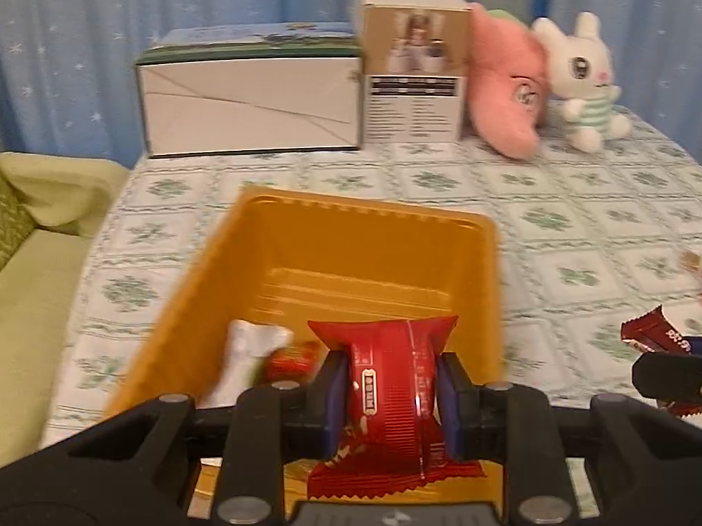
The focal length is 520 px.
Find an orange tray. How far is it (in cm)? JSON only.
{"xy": [339, 230], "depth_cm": 43.0}
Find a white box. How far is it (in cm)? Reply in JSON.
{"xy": [251, 99], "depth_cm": 58.1}
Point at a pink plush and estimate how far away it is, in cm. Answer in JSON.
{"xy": [508, 86], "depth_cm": 65.4}
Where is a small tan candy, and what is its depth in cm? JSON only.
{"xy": [691, 259], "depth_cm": 48.7}
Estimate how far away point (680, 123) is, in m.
0.95
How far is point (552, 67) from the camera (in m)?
0.64
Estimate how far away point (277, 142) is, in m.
0.62
